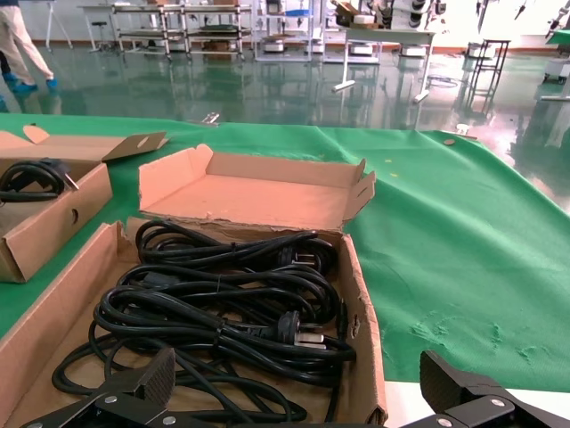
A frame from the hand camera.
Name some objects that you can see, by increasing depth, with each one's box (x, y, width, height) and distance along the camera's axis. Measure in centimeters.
- black power cable: [53, 221, 302, 203], 29.0 cm
- open cardboard box: [0, 126, 167, 157], 33.7 cm
- black power cable: [0, 158, 69, 45], 36.3 cm
- open cardboard box: [0, 145, 387, 283], 44.9 cm
- white-legged table: [333, 29, 103, 74], 290.2 cm
- metal shelf rack: [183, 4, 69, 56], 379.4 cm
- metal shelf rack: [112, 4, 78, 57], 384.2 cm
- black stool: [470, 39, 40, 57], 390.1 cm
- metal shelf rack: [252, 0, 62, 62], 392.7 cm
- metal shelf rack: [320, 0, 62, 65], 411.5 cm

